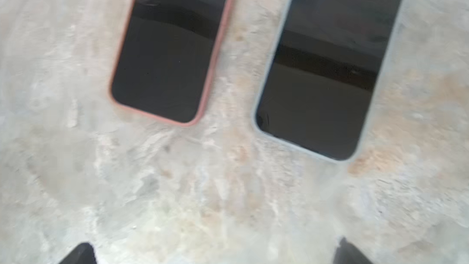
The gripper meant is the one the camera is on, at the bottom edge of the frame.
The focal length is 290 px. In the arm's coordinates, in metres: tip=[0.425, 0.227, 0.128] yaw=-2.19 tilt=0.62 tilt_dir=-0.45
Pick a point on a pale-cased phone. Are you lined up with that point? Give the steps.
Pale-cased phone: pixel (333, 42)
Spot straight below the gripper: (232, 192)
Offset right in the picture ~ 0.071 m
Offset up in the picture ~ 0.096 m
Picture right, in the arm's axes = (cos(yaw), sin(yaw)) = (cos(-2.19), sin(-2.19)) = (-0.580, -0.814)
Picture up, in the arm's axes = (-sin(yaw), cos(yaw)) = (0.814, -0.580)
Move = offset right * picture right + offset up * picture up = 0.071 * (-0.580, -0.814) + 0.096 * (0.814, -0.580) = (0.037, -0.113) m
New position = tip + move = (0.425, 0.227) + (0.037, -0.113) = (0.462, 0.114) m
Length of the move = sqrt(0.037**2 + (-0.113)**2) = 0.119 m
Lined up (within 0.02 m)? 0.119 >= 0.02, so no
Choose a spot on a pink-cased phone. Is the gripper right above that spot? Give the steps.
Pink-cased phone: pixel (179, 15)
Spot straight below the gripper: (232, 192)
Offset right in the picture ~ -0.036 m
Offset up in the picture ~ 0.120 m
Picture right, in the arm's axes = (cos(yaw), sin(yaw)) = (cos(-2.19), sin(-2.19)) = (-0.580, -0.814)
Picture up, in the arm's axes = (-sin(yaw), cos(yaw)) = (0.814, -0.580)
Move = offset right * picture right + offset up * picture up = -0.036 * (-0.580, -0.814) + 0.120 * (0.814, -0.580) = (0.119, -0.040) m
New position = tip + move = (0.425, 0.227) + (0.119, -0.040) = (0.544, 0.187) m
Length of the move = sqrt(0.119**2 + (-0.040)**2) = 0.126 m
Lined up (within 0.02 m)? 0.126 >= 0.02, so no
